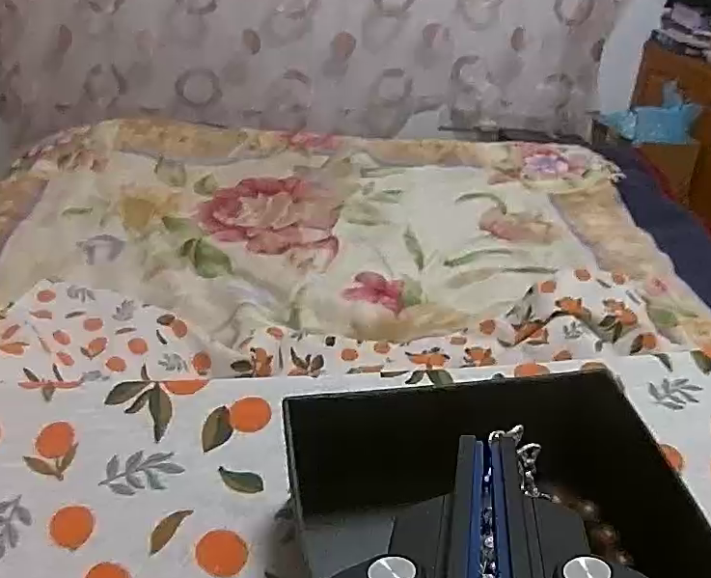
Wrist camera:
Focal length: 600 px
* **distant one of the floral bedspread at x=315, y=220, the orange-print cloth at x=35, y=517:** floral bedspread
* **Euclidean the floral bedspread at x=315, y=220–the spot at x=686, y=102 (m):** 1.44
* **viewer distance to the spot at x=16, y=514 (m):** 0.21
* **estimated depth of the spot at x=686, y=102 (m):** 1.70
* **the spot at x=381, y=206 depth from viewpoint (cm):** 107
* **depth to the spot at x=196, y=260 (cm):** 89
